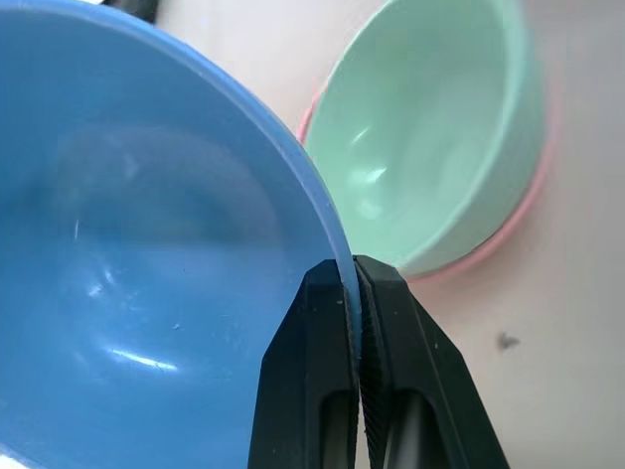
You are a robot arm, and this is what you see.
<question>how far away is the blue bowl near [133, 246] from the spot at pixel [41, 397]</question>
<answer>Approx. 6.0 cm.</answer>
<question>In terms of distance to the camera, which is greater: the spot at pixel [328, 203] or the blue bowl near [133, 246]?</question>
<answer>The blue bowl near [133, 246].</answer>
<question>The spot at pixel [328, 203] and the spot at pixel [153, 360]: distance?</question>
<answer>Approx. 10.2 cm.</answer>
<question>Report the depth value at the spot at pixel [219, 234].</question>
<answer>Approx. 12.6 cm.</answer>
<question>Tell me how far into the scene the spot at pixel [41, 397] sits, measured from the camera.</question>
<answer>Approx. 13.2 cm.</answer>
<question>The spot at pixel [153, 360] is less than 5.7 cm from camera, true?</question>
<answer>No.</answer>
